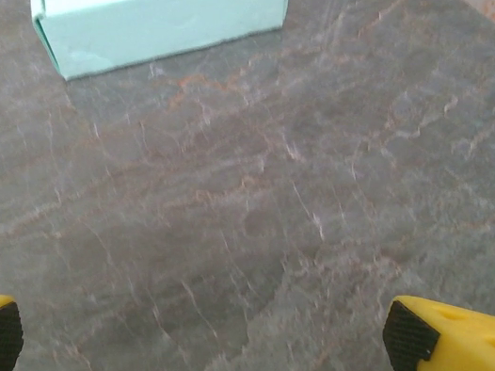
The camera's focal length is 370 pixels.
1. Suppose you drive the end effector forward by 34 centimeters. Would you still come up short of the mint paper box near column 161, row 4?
no
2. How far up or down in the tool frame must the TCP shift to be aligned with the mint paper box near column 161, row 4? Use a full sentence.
The gripper's vertical error to the mint paper box near column 161, row 4, expressed in its own frame, is 6.8 centimeters up.
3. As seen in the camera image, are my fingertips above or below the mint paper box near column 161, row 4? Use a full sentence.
The fingertips appear below the mint paper box near column 161, row 4 in the camera image.
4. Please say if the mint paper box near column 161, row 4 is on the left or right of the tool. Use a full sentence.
In this image, the mint paper box near column 161, row 4 sits on the gripper's left.
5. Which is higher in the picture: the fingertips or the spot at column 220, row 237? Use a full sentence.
The spot at column 220, row 237 is higher in the picture.
